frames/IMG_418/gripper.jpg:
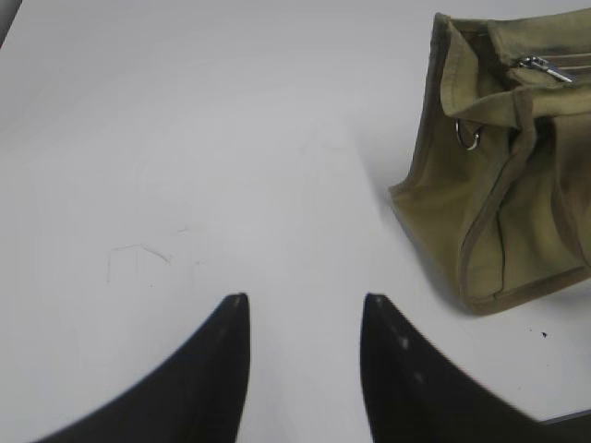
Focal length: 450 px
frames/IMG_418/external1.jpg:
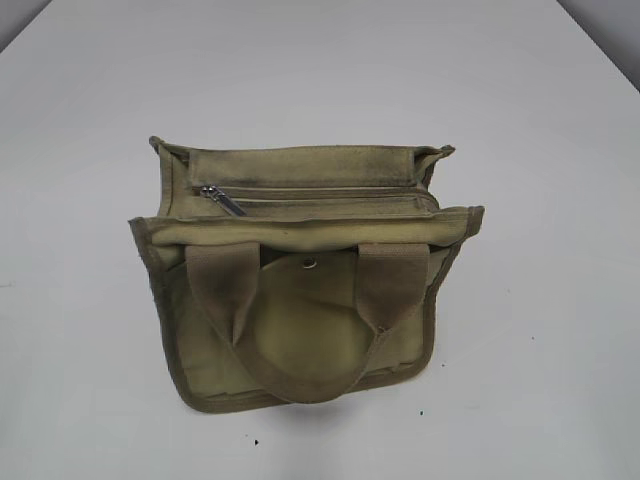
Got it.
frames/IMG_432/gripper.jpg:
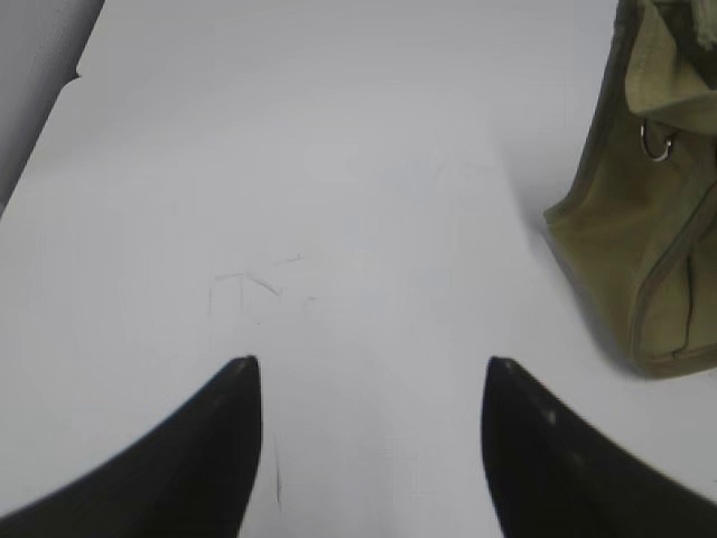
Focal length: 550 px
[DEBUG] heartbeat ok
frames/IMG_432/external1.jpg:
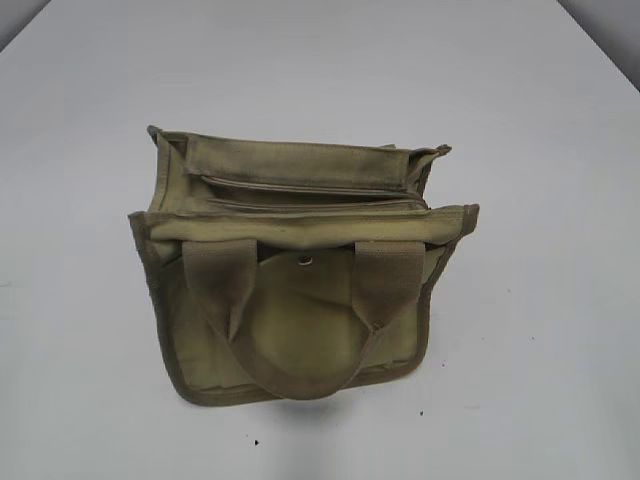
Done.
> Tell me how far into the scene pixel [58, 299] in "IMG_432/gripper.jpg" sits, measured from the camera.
46.9 centimetres.
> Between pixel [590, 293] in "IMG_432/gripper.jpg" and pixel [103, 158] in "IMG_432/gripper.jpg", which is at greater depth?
The farther one is pixel [103, 158] in "IMG_432/gripper.jpg".
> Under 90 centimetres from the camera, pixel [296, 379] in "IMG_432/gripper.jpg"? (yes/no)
Yes.
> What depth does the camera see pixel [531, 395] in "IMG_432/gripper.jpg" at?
Pixel [531, 395] in "IMG_432/gripper.jpg" sits about 9.9 centimetres away.
